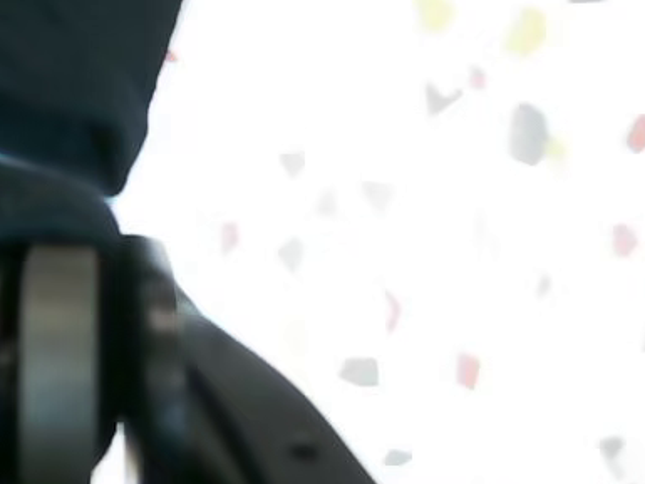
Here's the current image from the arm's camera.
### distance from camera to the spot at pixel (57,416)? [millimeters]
Roughly 90 mm.

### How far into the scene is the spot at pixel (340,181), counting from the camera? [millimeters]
Roughly 202 mm.

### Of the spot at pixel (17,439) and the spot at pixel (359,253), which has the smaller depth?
The spot at pixel (17,439).

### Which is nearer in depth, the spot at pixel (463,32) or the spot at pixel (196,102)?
The spot at pixel (196,102).

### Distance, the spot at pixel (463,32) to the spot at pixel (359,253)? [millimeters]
Roughly 56 mm.

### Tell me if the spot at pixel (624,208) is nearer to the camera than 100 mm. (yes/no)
No.

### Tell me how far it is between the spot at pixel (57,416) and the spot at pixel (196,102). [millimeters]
Roughly 106 mm.

